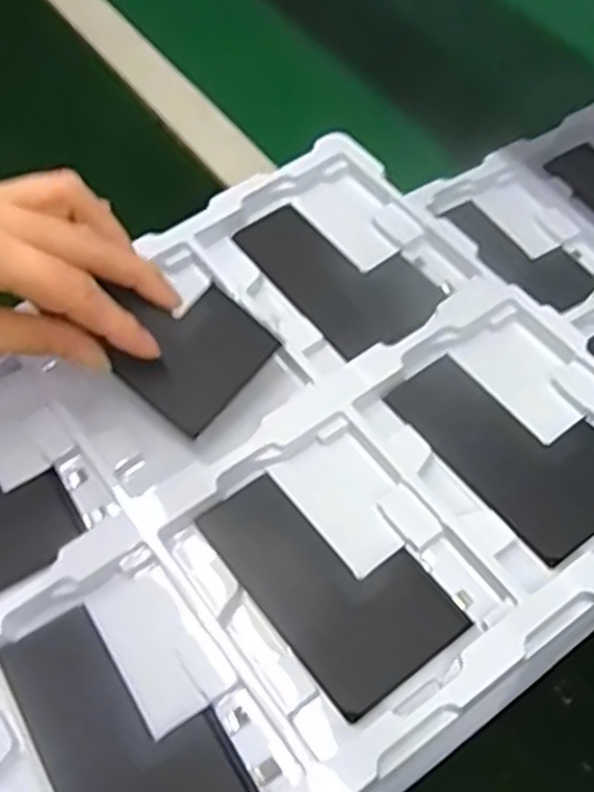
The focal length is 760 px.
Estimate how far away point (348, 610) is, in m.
0.310
